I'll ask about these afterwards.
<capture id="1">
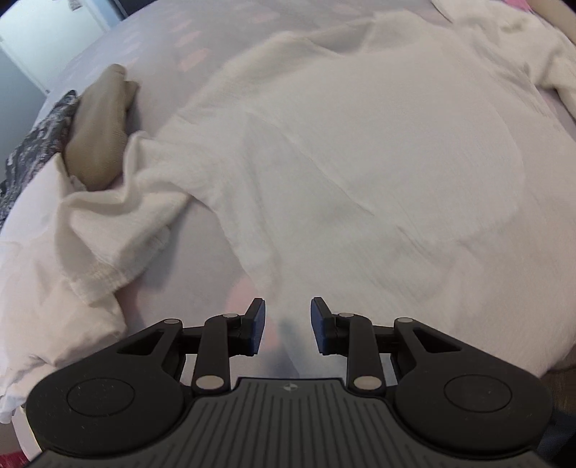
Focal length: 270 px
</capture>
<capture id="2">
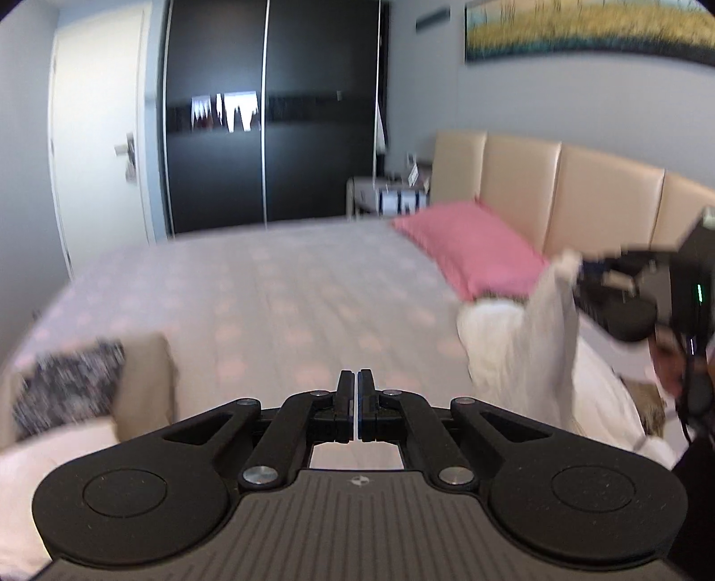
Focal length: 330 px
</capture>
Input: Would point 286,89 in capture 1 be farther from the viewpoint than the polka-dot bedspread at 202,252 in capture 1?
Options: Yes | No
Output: Yes
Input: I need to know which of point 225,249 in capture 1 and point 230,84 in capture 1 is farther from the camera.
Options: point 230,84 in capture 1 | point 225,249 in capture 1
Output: point 230,84 in capture 1
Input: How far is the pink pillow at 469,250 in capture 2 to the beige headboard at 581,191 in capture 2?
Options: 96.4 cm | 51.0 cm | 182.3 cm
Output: 51.0 cm
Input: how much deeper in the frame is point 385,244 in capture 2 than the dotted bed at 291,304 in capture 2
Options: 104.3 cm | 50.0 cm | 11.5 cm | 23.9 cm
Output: 50.0 cm
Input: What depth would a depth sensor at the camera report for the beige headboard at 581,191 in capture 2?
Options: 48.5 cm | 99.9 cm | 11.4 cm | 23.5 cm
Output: 99.9 cm
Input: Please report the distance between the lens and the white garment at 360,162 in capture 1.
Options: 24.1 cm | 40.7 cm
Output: 24.1 cm
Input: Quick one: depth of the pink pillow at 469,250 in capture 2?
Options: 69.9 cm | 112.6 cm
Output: 112.6 cm
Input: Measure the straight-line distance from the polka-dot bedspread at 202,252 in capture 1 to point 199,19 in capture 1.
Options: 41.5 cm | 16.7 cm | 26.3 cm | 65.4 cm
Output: 65.4 cm
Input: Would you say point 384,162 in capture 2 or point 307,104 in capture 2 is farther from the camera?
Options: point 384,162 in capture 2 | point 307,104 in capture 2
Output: point 384,162 in capture 2
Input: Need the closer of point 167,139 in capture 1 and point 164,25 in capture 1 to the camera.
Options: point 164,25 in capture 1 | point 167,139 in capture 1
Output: point 167,139 in capture 1
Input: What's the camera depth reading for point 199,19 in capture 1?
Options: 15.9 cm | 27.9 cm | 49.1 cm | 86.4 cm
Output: 49.1 cm
